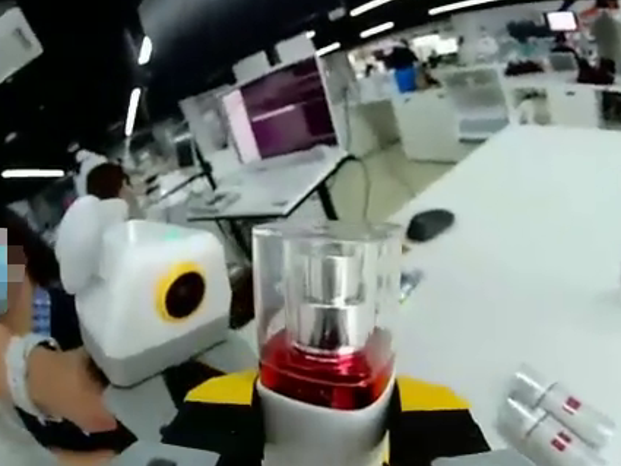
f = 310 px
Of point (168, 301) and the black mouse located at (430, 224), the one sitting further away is the black mouse located at (430, 224).
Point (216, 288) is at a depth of 14.0 centimetres.
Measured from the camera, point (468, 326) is 32.9 centimetres away.
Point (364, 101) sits 313.0 centimetres from the camera.
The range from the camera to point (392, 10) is 376.8 centimetres.
